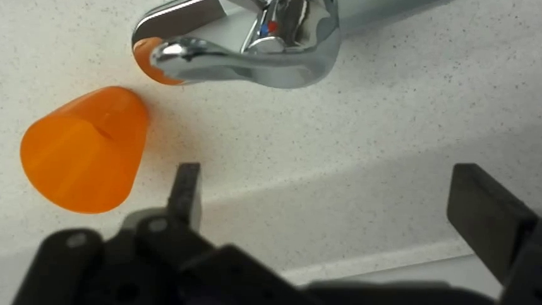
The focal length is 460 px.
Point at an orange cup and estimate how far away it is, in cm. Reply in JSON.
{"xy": [83, 142], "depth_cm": 35.9}
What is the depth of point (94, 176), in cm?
34.3
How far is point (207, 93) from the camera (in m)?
0.354
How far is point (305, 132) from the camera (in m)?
0.357
